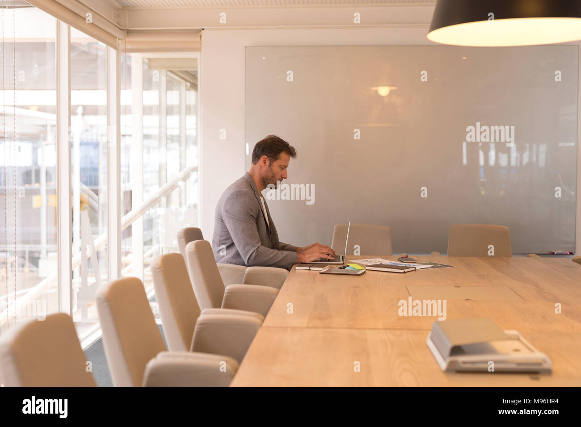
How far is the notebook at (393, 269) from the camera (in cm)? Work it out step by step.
Edge pixels: (366, 266), (414, 270)
Actual span parallel to the image plane: about 30.8 cm
Span in pixels = sqrt((414 - 366)^2 + (270 - 266)^2) = 48 px
Focal length: about 520 px
Depth = focal length * actual span / span in pixels = 520 * 30.8 / 48 = 333.7 cm
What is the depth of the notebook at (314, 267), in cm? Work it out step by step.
Edge pixels: (296, 265), (334, 266)
Actual span parallel to the image plane: about 24.6 cm
Span in pixels = sqrt((334 - 296)^2 + (266 - 265)^2) = 38 px
Depth = focal length * actual span / span in pixels = 520 * 24.6 / 38 = 336.6 cm
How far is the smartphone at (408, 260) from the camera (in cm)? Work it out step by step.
Edge pixels: (397, 259), (416, 260)
Actual span parallel to the image plane: about 13.4 cm
Span in pixels = sqrt((416 - 397)^2 + (260 - 259)^2) = 19 px
Depth = focal length * actual span / span in pixels = 520 * 13.4 / 19 = 366.7 cm
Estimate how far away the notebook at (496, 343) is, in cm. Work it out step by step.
Edge pixels: (431, 353), (545, 355)
Actual span parallel to the image plane: about 34.3 cm
Span in pixels = sqrt((545 - 431)^2 + (355 - 353)^2) = 114 px
Depth = focal length * actual span / span in pixels = 520 * 34.3 / 114 = 156.5 cm
